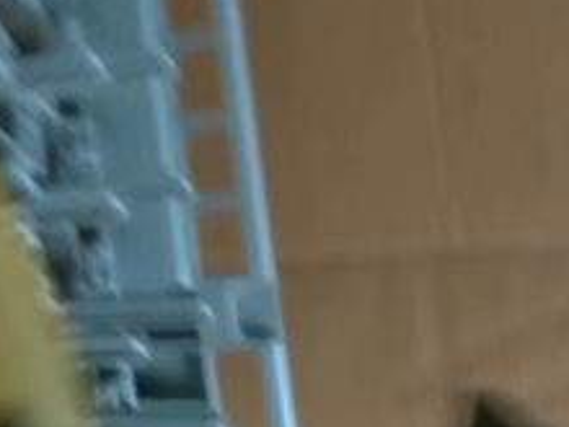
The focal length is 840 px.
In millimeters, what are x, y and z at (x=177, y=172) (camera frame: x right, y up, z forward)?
(-53, 21, 411)

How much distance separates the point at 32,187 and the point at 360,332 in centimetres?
20.4

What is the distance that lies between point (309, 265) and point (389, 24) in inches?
5.57

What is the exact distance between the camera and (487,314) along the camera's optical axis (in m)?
0.45

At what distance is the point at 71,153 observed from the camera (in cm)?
40.2

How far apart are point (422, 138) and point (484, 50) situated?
5.6 centimetres

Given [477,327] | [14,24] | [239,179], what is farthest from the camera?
[477,327]

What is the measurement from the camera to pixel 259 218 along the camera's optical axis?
40.3cm

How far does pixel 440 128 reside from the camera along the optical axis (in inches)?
17.64

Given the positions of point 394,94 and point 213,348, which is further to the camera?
point 394,94

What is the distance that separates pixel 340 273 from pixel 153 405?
5.00 inches

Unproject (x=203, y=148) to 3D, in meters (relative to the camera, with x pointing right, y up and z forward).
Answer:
(-0.040, 0.032, 0.411)

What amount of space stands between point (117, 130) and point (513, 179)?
0.666 feet

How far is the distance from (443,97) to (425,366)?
14.6cm

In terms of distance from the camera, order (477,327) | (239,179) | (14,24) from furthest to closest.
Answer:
(477,327) > (239,179) > (14,24)

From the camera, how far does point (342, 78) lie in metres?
0.46

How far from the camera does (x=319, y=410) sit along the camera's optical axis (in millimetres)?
493

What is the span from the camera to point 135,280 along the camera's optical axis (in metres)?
0.42

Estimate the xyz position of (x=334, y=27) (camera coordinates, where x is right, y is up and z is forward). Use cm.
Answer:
(2.7, 10.3, 46.1)

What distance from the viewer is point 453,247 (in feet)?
1.49

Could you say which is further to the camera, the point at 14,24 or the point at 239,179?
the point at 239,179

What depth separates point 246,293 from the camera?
16.18 inches

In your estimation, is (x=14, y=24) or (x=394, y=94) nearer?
(x=14, y=24)
